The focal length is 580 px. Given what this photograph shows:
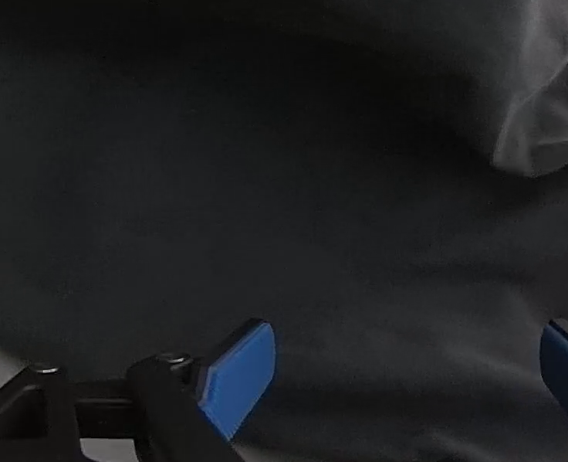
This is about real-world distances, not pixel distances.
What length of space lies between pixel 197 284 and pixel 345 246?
0.166ft

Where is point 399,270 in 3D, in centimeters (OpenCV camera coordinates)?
(3.9, 1.4, 19.1)

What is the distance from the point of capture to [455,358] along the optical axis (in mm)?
176

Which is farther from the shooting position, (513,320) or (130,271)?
(513,320)

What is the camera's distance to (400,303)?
0.19 metres

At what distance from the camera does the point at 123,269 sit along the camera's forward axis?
165 mm

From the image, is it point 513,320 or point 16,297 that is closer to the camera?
point 16,297

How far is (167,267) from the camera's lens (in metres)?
0.17

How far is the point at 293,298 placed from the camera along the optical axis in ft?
0.58

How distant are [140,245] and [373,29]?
3.60 inches

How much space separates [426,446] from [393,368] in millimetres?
28

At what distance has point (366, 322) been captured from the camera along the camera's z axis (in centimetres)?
17.9

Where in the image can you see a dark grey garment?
[269,35]

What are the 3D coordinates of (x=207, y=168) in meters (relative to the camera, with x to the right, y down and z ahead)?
(-0.024, -0.019, 0.181)

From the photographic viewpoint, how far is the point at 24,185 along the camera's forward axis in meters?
0.17

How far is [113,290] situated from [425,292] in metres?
0.10

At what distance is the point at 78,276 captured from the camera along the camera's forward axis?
16.2 cm
